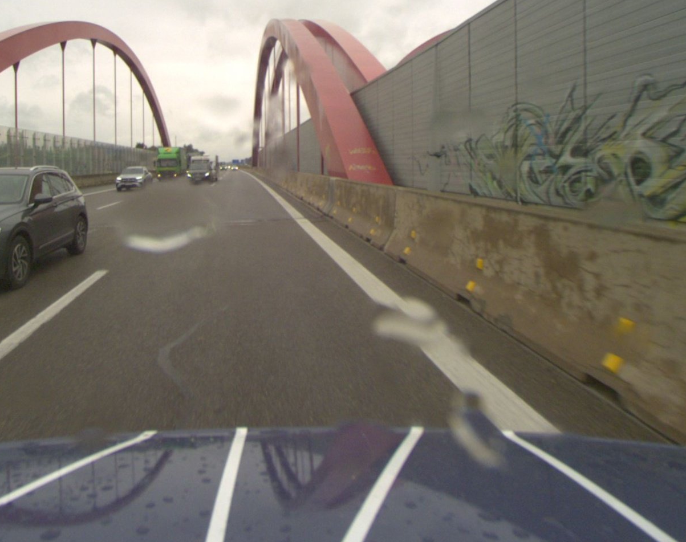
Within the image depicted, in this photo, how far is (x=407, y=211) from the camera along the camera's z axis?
7.76 m

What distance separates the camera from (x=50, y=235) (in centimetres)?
713

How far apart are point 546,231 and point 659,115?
310 centimetres

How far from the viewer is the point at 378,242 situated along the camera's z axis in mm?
9058

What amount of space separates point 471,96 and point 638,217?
546 cm

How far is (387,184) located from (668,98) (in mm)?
10329

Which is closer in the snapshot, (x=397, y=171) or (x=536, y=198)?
(x=536, y=198)

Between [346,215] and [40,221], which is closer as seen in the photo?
[40,221]

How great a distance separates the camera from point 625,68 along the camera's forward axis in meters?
7.44

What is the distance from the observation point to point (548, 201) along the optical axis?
31.3ft

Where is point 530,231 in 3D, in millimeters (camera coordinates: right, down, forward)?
(3214, -798, 10247)

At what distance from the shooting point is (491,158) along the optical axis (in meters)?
11.4

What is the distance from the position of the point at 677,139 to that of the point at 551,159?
2631 mm

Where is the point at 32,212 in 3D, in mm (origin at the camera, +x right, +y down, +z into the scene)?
(-4459, -764, 6720)

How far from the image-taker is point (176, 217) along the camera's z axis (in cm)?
1583

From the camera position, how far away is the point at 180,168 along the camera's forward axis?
172 feet

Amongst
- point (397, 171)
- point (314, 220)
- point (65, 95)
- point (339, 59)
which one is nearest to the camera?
point (314, 220)

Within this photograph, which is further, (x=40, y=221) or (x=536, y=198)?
(x=536, y=198)

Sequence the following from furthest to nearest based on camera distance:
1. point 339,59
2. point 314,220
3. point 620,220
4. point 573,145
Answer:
point 339,59, point 314,220, point 573,145, point 620,220

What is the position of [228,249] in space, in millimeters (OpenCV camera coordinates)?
(-2279, -397, 9918)

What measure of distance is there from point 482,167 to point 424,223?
543 cm

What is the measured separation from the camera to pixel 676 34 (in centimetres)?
669

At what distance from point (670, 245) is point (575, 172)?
1.98m
